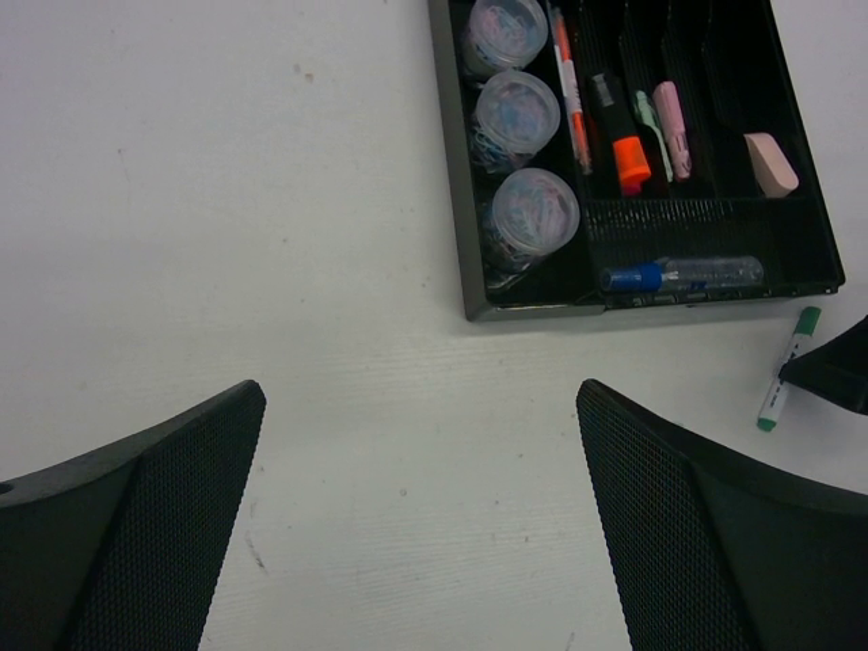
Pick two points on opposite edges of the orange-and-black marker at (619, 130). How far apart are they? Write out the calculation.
Physical size ≈ 10.3 cm
Endpoints: (600, 72), (640, 192)
Apparent size = √((640 − 600)² + (192 − 72)²) = 126 px
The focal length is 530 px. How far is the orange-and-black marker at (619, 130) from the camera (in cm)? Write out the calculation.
Distance = focal length × physical size ÷ apparent size = 530 × 10.3 ÷ 126 = 43.3 cm
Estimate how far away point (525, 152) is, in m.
0.374
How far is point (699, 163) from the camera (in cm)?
45.1
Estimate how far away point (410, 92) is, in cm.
41.3
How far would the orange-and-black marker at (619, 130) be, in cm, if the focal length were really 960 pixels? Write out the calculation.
Distance = focal length × physical size ÷ apparent size = 960 × 10.3 ÷ 126 = 78.5 cm
